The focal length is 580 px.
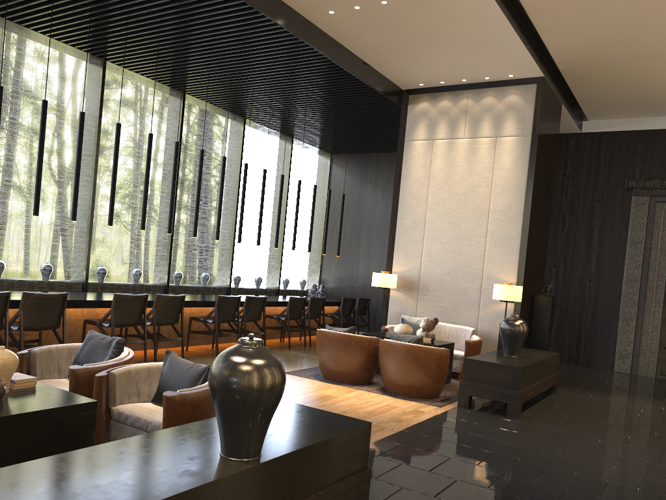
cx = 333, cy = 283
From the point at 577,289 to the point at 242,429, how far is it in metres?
9.40

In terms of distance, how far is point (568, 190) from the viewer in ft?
34.4

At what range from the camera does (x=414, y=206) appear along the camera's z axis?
880 cm

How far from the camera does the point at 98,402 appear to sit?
3.45 metres

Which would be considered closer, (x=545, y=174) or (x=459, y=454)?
(x=459, y=454)

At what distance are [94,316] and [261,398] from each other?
5.45 meters

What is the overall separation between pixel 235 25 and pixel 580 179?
6.82 meters

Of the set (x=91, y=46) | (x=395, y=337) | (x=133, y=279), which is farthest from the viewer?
(x=133, y=279)

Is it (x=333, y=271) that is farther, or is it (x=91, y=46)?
(x=333, y=271)

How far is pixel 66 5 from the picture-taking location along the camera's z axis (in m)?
6.40

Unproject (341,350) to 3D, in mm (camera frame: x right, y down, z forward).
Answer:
(100, 752, 6526)

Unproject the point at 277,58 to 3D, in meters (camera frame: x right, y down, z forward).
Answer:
(-0.72, -2.91, 7.41)

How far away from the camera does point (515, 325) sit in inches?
251

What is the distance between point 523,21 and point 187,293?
6.56m

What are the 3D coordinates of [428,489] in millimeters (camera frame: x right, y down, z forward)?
(595, 1270, 3568)

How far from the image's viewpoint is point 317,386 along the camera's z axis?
638 centimetres

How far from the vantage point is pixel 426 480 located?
12.2ft

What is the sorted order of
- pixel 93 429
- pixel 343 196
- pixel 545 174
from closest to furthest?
pixel 93 429 → pixel 545 174 → pixel 343 196

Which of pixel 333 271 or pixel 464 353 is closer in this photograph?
pixel 464 353

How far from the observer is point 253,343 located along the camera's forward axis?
228cm

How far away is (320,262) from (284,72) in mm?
5794

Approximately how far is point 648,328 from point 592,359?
3.42 ft

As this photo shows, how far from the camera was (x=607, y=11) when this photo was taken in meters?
6.29
